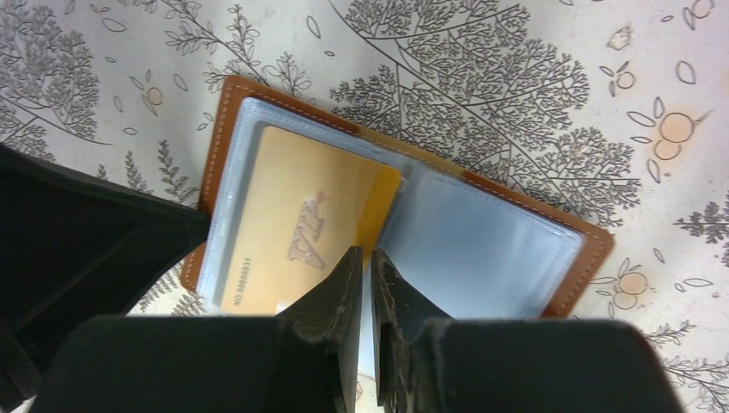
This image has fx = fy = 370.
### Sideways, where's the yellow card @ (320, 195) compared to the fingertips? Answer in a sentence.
The sideways correction needed to align the end effector with the yellow card @ (320, 195) is 1.9 centimetres left.

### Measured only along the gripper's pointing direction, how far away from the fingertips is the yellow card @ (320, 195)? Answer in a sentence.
The approach-axis offset between the TCP and the yellow card @ (320, 195) is 2.0 centimetres.

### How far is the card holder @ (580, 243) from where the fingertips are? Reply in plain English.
Straight-line range from the fingertips to the card holder @ (580, 243): 8.2 centimetres.

